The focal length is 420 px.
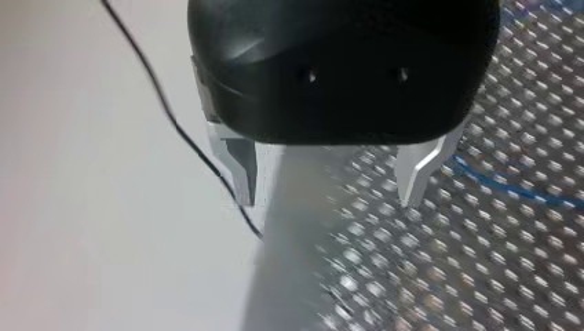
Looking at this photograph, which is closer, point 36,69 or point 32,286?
point 32,286

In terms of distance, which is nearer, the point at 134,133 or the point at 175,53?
the point at 134,133

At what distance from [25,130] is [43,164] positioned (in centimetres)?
4.2

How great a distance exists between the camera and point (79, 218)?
1.141 ft

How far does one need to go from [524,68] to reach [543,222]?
13.4cm

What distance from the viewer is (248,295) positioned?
0.314 m

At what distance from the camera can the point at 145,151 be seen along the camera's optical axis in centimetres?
36.3

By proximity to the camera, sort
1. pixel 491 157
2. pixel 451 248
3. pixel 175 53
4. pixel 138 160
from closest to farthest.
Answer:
pixel 451 248 < pixel 491 157 < pixel 138 160 < pixel 175 53

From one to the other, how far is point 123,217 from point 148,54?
0.516 ft

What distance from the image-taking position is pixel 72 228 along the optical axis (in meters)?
0.345

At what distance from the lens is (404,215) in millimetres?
324

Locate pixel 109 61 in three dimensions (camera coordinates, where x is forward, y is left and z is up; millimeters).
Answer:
(397, 177, 111)

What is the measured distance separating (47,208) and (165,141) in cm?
11.2

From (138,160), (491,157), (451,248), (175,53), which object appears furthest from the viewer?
(175,53)

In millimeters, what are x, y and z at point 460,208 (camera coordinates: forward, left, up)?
(323, -126, -23)

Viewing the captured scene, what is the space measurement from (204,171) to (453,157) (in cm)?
20.4

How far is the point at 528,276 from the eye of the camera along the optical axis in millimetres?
301

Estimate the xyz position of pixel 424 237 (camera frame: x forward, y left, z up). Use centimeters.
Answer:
(31.7, -9.7, -4.5)

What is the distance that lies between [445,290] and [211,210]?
0.188 metres

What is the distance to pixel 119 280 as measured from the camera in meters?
0.327

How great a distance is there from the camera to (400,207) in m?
0.326

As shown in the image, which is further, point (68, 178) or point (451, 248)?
point (68, 178)

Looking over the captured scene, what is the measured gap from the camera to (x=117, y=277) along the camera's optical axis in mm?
328
